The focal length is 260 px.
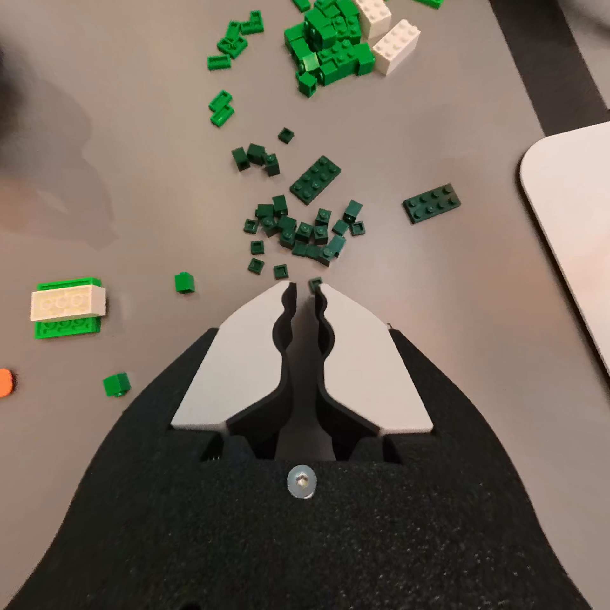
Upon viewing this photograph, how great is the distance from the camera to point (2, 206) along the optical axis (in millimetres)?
165

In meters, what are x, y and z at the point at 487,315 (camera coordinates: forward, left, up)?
(0.150, -0.107, -0.006)

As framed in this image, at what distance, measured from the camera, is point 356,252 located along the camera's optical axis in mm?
158

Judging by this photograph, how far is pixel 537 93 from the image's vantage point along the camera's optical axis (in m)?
0.176

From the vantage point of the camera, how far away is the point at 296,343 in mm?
149

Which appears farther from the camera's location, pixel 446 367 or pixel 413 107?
pixel 413 107

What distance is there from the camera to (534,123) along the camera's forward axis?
17.2 cm

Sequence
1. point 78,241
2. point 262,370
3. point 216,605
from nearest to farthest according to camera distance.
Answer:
point 216,605 → point 262,370 → point 78,241

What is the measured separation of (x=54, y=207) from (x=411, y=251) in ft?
0.751

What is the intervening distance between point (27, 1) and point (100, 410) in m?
0.307

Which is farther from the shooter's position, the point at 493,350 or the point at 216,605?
the point at 493,350

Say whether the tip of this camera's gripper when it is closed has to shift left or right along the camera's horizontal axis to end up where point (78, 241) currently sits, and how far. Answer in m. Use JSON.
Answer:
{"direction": "left", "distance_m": 0.142}

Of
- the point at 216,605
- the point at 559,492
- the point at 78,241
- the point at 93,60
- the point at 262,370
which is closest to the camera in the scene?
the point at 216,605

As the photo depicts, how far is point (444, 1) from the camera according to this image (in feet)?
0.621

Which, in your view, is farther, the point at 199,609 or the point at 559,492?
the point at 559,492

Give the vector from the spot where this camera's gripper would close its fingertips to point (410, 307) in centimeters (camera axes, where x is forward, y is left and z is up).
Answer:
(0.9, -6.2, -1.1)

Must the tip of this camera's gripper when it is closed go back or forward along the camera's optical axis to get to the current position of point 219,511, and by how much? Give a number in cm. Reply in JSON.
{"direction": "back", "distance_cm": 9.8}

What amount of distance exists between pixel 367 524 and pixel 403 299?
4.95 inches

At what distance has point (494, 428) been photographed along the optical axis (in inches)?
5.50

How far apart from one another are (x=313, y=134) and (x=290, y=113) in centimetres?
2.2

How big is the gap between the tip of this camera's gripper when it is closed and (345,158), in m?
0.095

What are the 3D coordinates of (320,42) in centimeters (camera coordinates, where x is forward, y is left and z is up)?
(17.3, -1.0, 17.7)

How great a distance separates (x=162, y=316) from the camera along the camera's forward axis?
0.152m

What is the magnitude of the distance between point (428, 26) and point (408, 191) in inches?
5.22

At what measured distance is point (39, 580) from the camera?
41 millimetres

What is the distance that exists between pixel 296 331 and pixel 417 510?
0.359 ft

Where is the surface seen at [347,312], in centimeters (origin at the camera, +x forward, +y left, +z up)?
(10.4, -1.7, -0.3)
